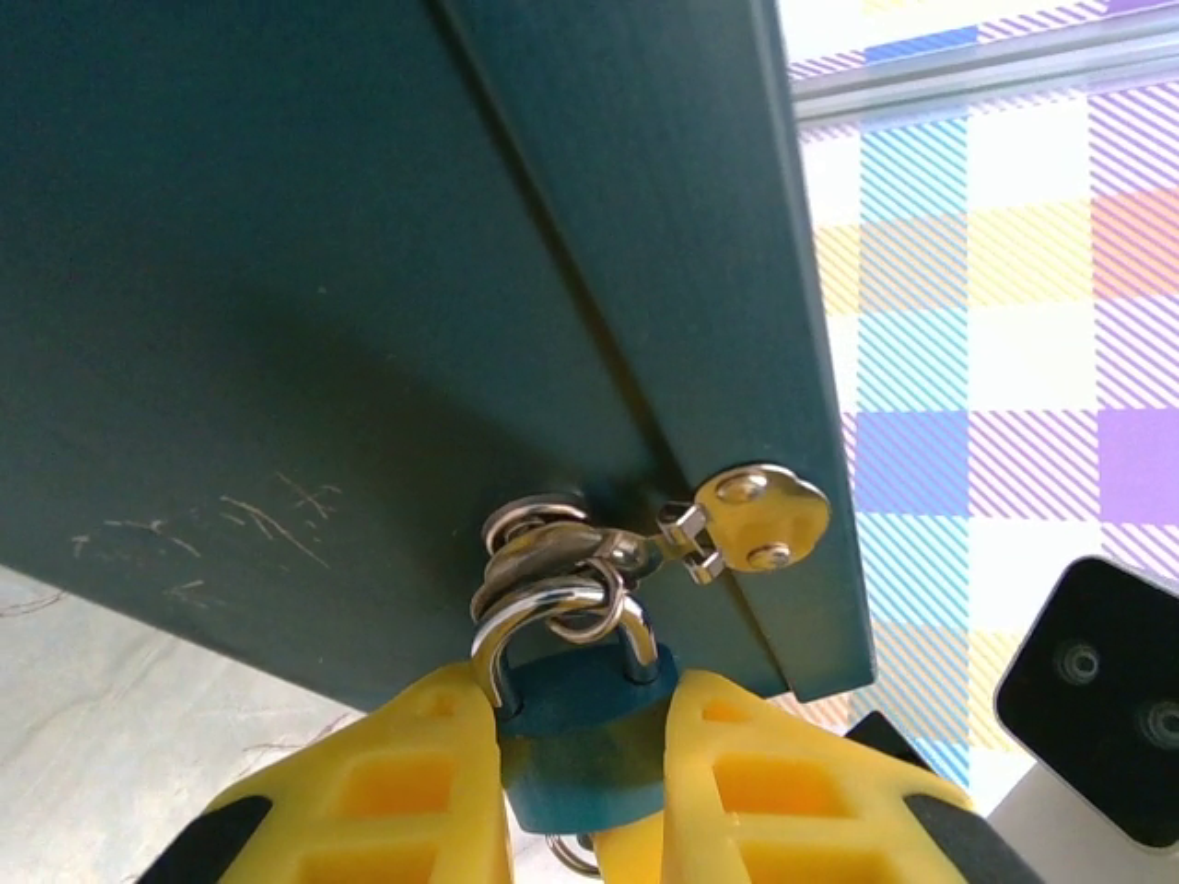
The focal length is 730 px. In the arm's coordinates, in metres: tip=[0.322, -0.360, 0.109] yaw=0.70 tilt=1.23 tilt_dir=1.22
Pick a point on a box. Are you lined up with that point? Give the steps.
Box: at (277, 277)
Spot straight below the gripper: (289, 677)
Error right in the image ≈ -0.047 m
Error up in the image ≈ 0.046 m
Image right, in the arm's axes = (cos(yaw), sin(yaw)) = (cos(0.70), sin(0.70)) = (0.765, 0.644)
Image up, in the arm's axes = (-sin(yaw), cos(yaw)) = (-0.644, 0.765)
Move = error right × image right + error up × image up = -0.047 × (0.765, 0.644) + 0.046 × (-0.644, 0.765) = (-0.066, 0.005) m
Goal = tip + move = (0.322, -0.360) + (-0.066, 0.005) = (0.256, -0.355) m
Distance to move = √((-0.066)² + 0.005²) = 0.066 m
Lined up (within 0.02 m)? 0.066 ≥ 0.02, so no
